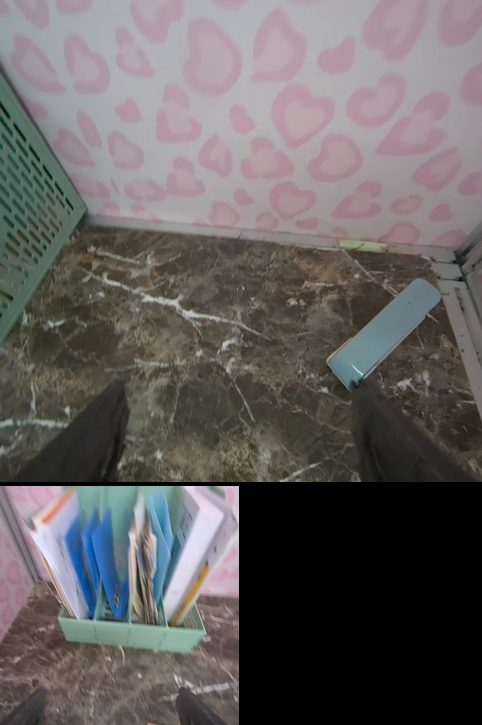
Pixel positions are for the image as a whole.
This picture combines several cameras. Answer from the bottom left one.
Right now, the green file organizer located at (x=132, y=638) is 10 inches from the gripper tips.
